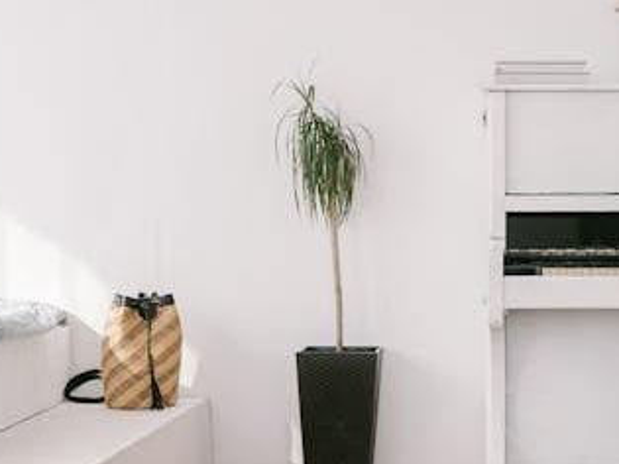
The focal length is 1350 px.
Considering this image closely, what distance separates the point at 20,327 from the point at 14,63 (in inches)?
42.0

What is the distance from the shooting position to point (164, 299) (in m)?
4.56

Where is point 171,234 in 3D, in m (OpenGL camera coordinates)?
(-0.48, -0.01, -4.80)

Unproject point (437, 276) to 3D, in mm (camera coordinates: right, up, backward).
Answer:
(440, -152, -4650)

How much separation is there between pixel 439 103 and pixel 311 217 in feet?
1.93

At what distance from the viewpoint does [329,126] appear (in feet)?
14.9

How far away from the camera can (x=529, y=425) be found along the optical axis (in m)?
4.19

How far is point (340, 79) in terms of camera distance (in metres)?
4.69

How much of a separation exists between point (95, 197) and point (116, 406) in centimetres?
77

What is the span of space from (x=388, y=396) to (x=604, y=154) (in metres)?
1.18

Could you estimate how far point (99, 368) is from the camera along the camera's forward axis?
15.9ft

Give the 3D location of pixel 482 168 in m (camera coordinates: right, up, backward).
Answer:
(0.59, 0.22, -4.61)

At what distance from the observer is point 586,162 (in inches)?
162

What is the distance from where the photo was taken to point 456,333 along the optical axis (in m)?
4.64

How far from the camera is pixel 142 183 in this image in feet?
15.8

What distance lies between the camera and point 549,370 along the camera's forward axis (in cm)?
418

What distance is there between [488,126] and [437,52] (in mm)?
581

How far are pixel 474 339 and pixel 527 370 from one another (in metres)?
0.48
